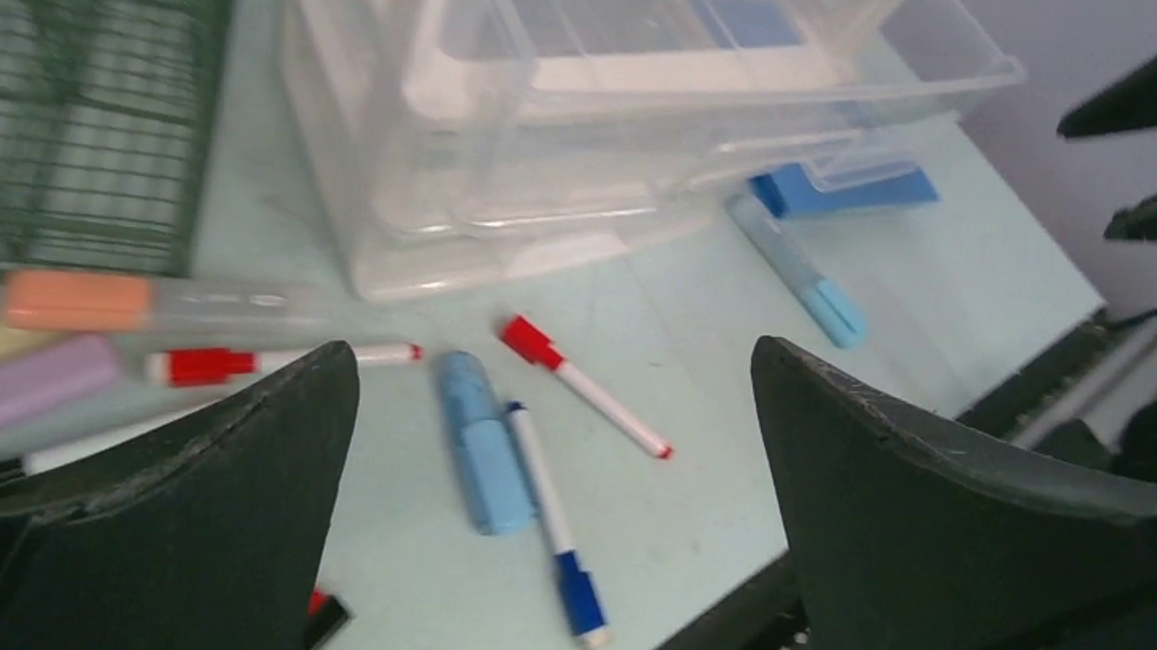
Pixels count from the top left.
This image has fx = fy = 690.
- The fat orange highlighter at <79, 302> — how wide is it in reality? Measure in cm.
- 2.1 centimetres
